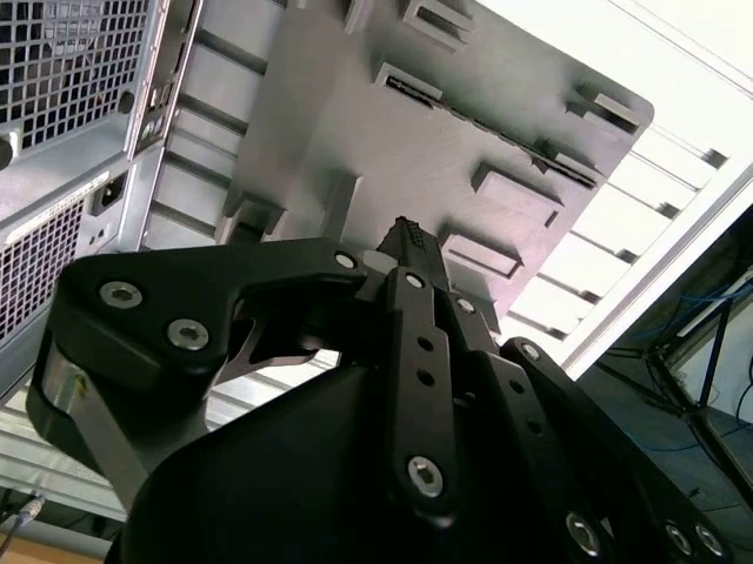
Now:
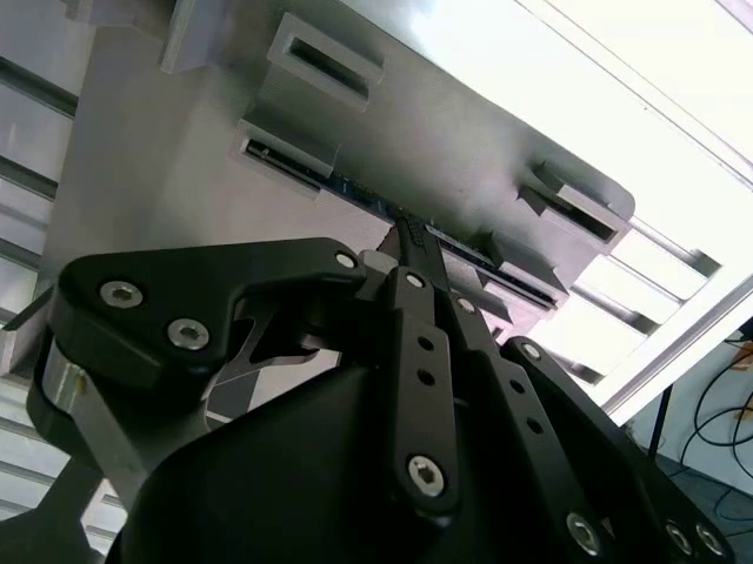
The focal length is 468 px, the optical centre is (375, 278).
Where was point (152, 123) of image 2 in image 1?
[315, 74]
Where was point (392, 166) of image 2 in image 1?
[476, 93]
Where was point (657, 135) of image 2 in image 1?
[668, 58]
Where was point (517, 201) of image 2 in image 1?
[565, 114]
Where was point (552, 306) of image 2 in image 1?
[594, 185]
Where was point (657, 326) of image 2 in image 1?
[678, 211]
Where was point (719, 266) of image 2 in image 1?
[726, 158]
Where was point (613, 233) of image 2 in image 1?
[636, 127]
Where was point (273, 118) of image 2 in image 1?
[397, 63]
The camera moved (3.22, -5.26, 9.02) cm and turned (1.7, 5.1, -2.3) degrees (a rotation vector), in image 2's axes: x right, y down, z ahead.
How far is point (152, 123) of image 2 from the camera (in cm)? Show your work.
In image 1: (315, 74)
Lens distortion: small
With the camera's turn undone = (315, 74) rotated by (-1.7, -5.1, 2.3) degrees = (281, 84)
Disparity in x = 281 − 152 = 129 px
Pixels from centre = 281 − 375 = -94 px
Depth = (focal length × move right − pixels from centre × move ahead) ÷ disparity = (468 × 3.22 − (-94) × 9.02) ÷ 129 = (1506.96 − (-847.88)) ÷ 129 = 2354.84 ÷ 129 = 18.3 cm
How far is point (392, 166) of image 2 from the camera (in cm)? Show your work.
In image 1: (476, 93)
Lens distortion: small
With the camera's turn undone = (476, 93) rotated by (-1.7, -5.1, 2.3) degrees = (439, 115)
Disparity in y = 115 − 166 = -51 px
Pixels from centre = 115 − 278 = -163 px
Depth = (focal length × move down − pixels from centre × move ahead) ÷ disparity = (468 × (-5.26) − (-163) × 9.02) ÷ (-51) = (-2461.68 − (-1470.26)) ÷ (-51) = -991.42 ÷ (-51) = 19.4 cm
